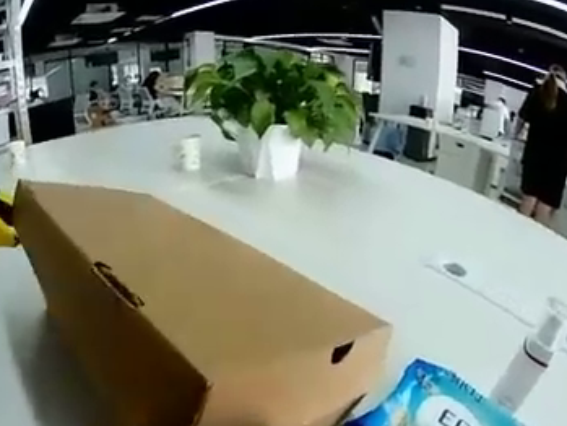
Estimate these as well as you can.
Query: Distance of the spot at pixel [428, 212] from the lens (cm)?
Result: About 70.7 cm from the camera.
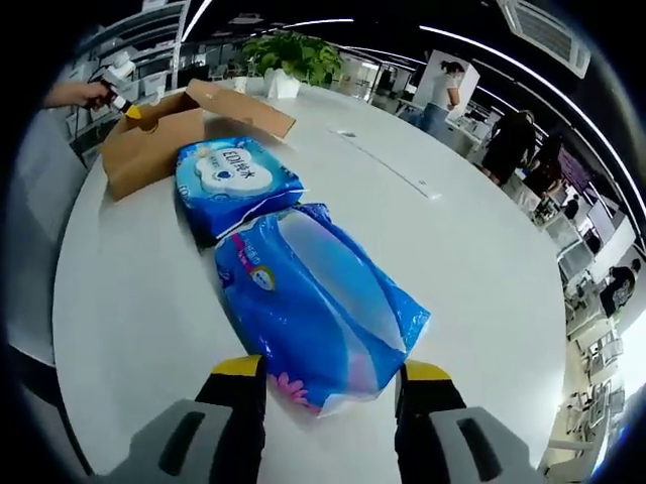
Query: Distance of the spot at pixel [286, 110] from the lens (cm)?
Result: About 50.8 cm from the camera.
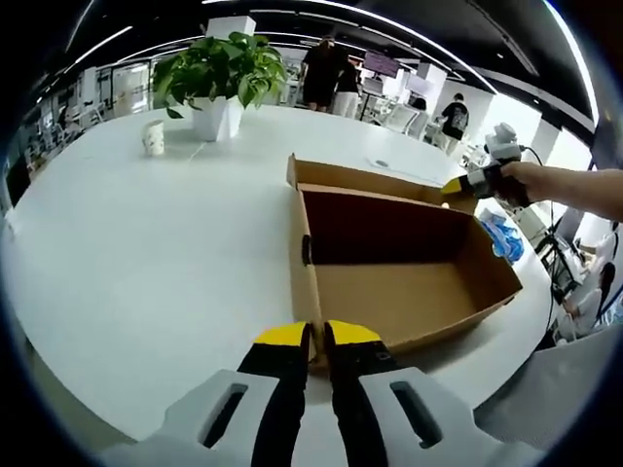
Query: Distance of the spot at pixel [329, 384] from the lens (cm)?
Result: About 15.5 cm from the camera.
